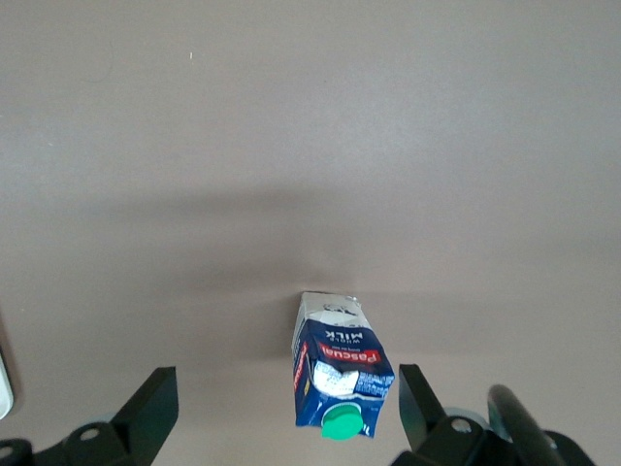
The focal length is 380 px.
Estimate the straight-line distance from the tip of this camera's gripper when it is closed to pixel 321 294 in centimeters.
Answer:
30.9

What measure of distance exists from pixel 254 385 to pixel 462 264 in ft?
1.054

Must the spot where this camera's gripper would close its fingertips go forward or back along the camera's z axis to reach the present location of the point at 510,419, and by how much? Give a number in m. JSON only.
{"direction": "back", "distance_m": 0.021}

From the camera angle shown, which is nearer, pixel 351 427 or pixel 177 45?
pixel 351 427

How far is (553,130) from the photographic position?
1.471ft

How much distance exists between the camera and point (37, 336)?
49.9cm

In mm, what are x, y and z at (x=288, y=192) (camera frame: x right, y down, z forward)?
(-30, -51, 464)

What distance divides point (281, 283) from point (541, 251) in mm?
336

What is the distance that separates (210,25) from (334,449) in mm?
575

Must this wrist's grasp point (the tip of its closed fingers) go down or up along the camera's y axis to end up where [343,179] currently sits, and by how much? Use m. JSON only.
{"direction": "up", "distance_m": 0.128}

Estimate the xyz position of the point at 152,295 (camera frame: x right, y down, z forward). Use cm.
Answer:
(-20.9, 8.0, 48.9)

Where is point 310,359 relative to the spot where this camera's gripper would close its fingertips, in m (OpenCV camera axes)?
(0.009, 0.044, 0.146)

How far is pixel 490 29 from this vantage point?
1.402ft

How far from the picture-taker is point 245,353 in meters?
0.504

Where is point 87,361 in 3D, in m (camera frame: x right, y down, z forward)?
(-0.306, 0.173, 0.506)

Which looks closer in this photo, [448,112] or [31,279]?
[448,112]

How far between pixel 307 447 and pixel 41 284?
422 mm

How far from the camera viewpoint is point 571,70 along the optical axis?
1.428ft

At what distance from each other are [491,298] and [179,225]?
0.412 m

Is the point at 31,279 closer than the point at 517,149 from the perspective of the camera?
No

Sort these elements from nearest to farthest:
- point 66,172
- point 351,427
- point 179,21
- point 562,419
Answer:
point 351,427 → point 179,21 → point 66,172 → point 562,419

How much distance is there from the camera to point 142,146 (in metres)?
0.453

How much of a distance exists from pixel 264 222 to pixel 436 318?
25.7cm

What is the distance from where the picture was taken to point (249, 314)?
494 millimetres

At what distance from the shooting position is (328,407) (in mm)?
292

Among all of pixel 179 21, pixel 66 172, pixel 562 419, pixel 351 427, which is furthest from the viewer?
pixel 562 419

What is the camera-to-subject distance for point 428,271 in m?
0.482
